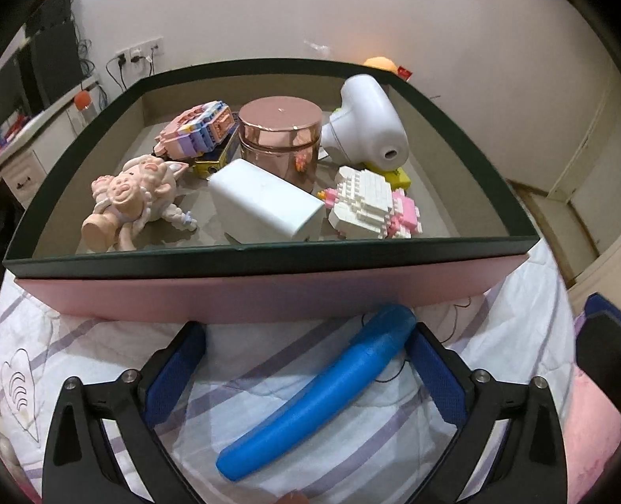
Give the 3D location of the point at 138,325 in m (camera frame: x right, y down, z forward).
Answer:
(-0.086, 0.037, 0.096)

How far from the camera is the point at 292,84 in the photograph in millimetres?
207

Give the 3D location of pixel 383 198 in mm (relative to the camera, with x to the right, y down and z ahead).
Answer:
(36, -26, 114)

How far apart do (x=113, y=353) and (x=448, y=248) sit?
15.8cm

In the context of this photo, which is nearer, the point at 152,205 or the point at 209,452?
the point at 209,452

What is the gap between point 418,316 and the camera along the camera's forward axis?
0.115 m

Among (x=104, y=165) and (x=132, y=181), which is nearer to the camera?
(x=132, y=181)

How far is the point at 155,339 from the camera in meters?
0.095

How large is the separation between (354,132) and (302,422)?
0.449ft

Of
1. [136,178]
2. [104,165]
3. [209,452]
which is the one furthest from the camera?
[104,165]

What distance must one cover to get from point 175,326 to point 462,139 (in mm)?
199

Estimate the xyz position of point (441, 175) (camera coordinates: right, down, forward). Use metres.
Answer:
(0.095, -0.056, 0.151)

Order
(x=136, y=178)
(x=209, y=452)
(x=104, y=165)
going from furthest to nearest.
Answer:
(x=104, y=165)
(x=136, y=178)
(x=209, y=452)

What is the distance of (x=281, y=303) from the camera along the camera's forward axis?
0.090 m

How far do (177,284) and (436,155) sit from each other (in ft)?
0.593

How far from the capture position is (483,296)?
125mm

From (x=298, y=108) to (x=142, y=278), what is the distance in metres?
0.103

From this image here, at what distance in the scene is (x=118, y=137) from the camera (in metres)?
0.161

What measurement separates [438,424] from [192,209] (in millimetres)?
182

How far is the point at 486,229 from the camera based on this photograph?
0.373ft

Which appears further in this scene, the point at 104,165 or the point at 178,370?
the point at 104,165

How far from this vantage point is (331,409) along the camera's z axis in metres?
0.076

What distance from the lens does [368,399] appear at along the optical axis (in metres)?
0.092
